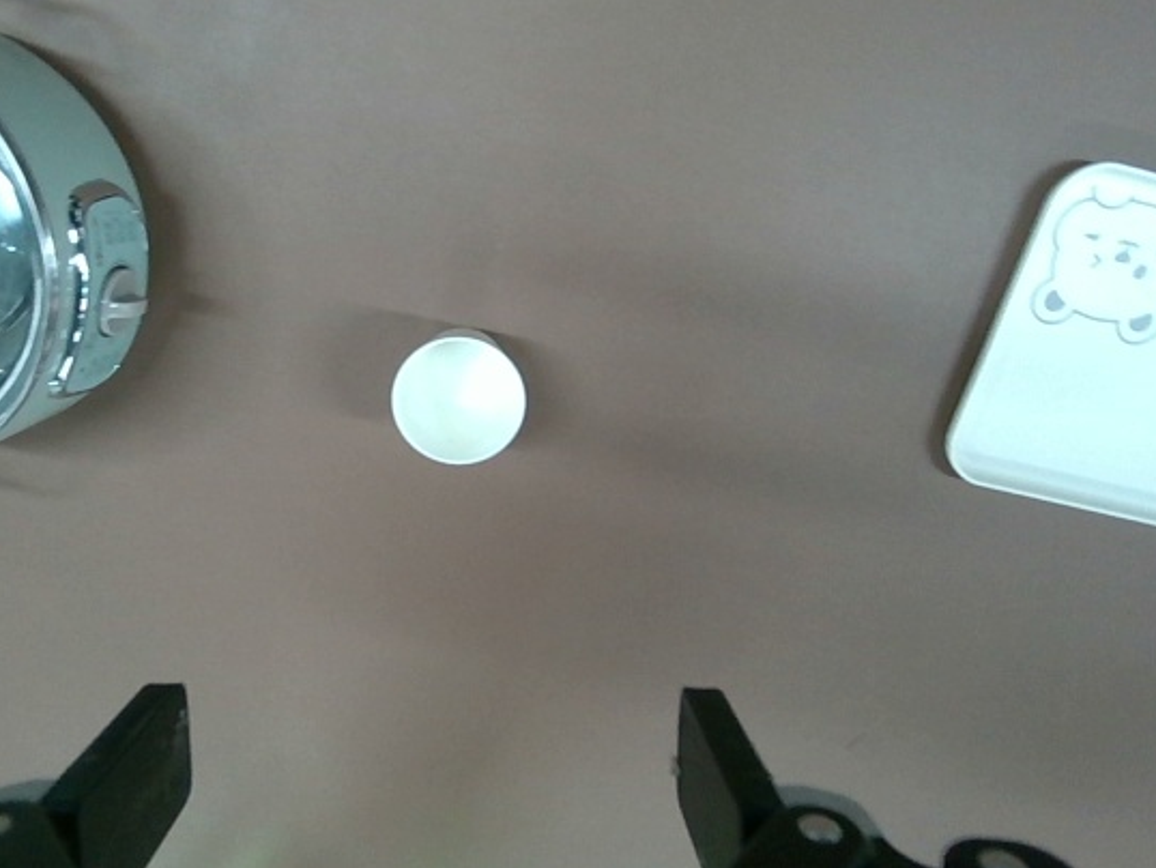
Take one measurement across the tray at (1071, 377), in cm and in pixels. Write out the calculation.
Actual size ~ 21.8 cm
Opposite edges: (1055, 187), (1055, 501)
Size in pixels = 501 - 187 = 314 px
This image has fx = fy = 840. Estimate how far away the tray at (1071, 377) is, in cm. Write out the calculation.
Distance from the camera = focal length * actual size / size in pixels = 840 * 21.8 / 314 = 58.3 cm
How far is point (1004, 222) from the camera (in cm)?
53.7
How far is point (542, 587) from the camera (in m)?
0.61
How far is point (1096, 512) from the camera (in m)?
0.60
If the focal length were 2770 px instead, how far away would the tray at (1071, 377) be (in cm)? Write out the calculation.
Distance from the camera = focal length * actual size / size in pixels = 2770 * 21.8 / 314 = 192.3 cm
